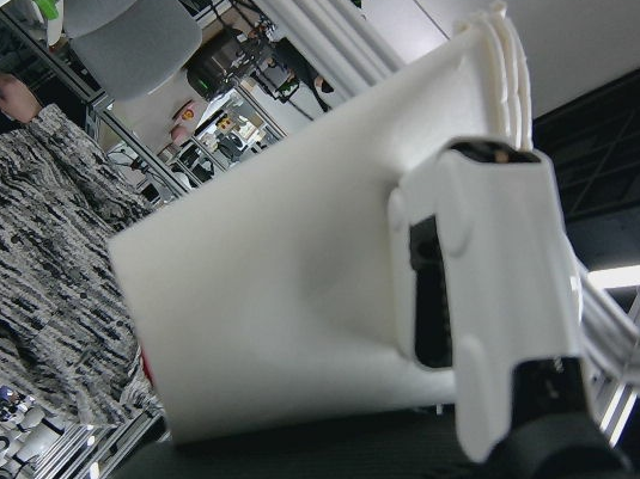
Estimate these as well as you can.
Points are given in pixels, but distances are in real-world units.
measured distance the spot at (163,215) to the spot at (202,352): 4.0 cm
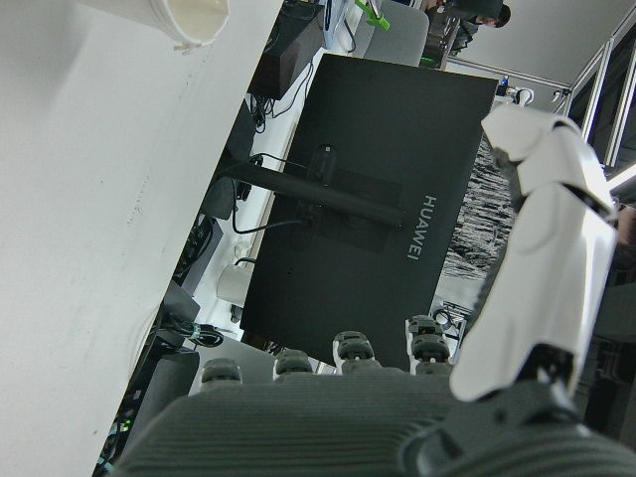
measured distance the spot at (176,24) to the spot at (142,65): 18.0 cm
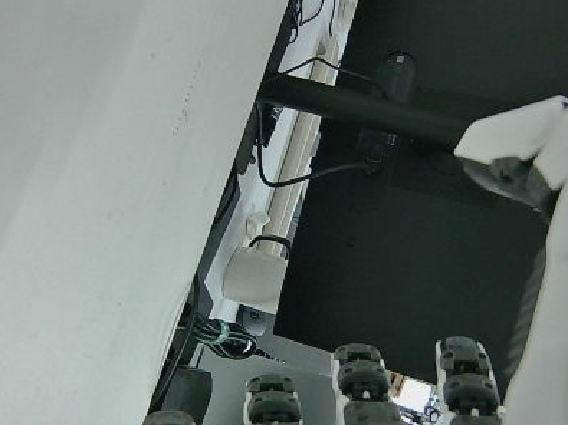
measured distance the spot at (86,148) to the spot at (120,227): 7.2 cm
